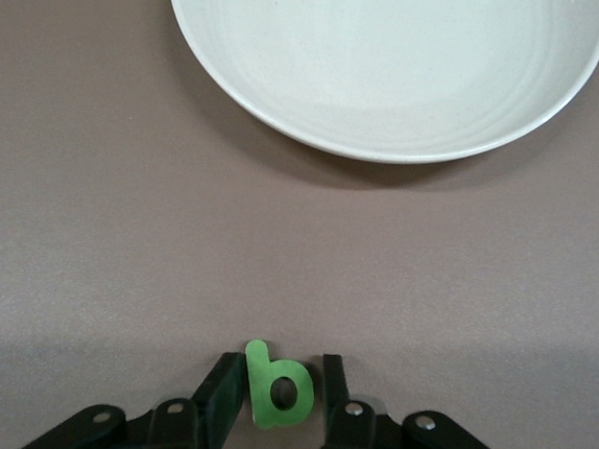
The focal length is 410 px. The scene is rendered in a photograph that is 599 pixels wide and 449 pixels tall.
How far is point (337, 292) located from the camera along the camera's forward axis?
16.6 cm

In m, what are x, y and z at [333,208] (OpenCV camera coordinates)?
(0.015, -0.007, 0.177)

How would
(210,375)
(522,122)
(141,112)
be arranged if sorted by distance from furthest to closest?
(141,112)
(522,122)
(210,375)

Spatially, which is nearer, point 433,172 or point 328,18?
point 433,172

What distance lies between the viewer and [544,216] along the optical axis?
179 mm

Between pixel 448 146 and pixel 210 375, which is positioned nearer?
pixel 210 375

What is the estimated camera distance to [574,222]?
0.18 m

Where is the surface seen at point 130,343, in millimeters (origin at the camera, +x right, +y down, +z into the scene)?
(-67, 47, 158)

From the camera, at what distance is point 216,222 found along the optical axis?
174 mm

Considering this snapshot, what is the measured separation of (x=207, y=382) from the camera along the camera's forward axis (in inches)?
5.31

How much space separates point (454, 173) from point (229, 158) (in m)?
0.10

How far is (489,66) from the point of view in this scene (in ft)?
0.65

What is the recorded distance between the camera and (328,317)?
16.3cm

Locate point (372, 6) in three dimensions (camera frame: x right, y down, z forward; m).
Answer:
(0.037, -0.111, 0.208)

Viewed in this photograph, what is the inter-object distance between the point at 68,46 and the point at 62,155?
0.190 ft

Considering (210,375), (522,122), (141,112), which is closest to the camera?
(210,375)

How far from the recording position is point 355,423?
10.9 centimetres

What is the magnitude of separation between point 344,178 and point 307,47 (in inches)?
2.73

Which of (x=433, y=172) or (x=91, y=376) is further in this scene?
(x=433, y=172)

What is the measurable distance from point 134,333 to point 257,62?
5.20 inches

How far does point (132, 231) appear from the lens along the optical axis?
6.76 inches

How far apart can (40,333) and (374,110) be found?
17.1cm
